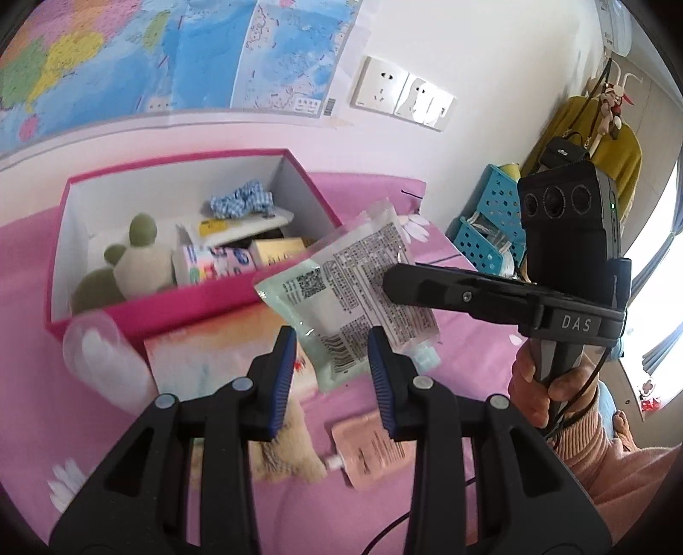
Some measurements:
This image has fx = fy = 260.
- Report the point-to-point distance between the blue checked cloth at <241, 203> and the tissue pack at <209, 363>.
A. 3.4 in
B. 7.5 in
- B
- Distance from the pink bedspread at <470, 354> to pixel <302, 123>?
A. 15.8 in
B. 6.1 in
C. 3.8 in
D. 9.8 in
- A
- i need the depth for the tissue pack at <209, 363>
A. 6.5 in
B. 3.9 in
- A
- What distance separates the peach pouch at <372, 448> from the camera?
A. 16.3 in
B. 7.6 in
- B
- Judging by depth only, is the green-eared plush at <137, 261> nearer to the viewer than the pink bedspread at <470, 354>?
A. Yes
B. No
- A
